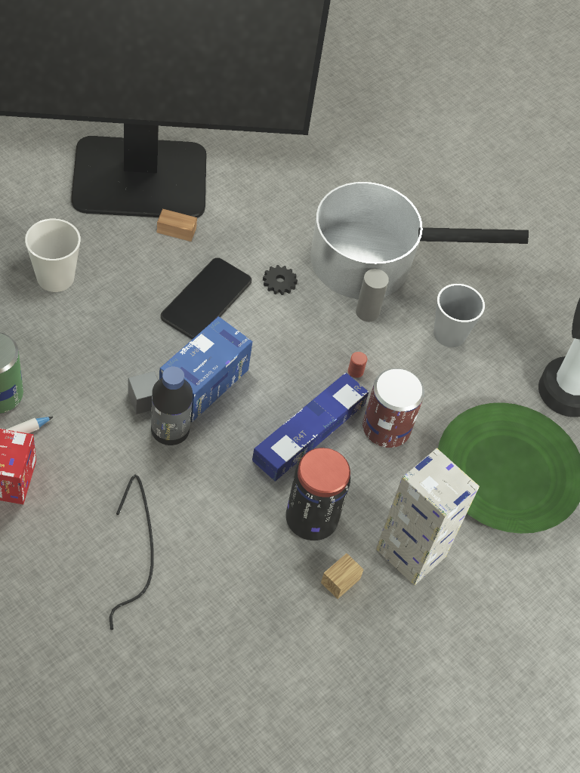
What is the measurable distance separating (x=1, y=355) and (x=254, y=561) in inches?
17.95

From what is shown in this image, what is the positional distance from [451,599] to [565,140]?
3.131 ft

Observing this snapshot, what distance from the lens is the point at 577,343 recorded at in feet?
6.12

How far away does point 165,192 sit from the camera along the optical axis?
6.921 ft

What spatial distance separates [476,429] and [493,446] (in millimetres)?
36

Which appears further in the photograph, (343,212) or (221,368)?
(343,212)

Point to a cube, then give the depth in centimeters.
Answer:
[142,391], 185.1 centimeters

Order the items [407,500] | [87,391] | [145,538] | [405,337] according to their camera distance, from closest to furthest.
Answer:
[407,500] → [145,538] → [87,391] → [405,337]

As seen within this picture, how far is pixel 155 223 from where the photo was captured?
6.837 feet

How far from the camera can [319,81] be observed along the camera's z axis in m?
2.31

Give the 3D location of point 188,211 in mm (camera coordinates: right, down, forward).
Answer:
(-167, -288, 2092)

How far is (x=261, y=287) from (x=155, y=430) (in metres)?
0.33

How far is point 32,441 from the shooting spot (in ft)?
5.75

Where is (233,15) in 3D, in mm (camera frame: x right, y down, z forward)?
(-82, -540, 1846)

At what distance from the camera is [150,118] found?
2013 millimetres

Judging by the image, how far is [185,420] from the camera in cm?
181.3

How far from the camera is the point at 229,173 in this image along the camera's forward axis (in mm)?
2163

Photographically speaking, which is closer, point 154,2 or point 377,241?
point 154,2

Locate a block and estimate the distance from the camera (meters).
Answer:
(177,225), 2.048 meters
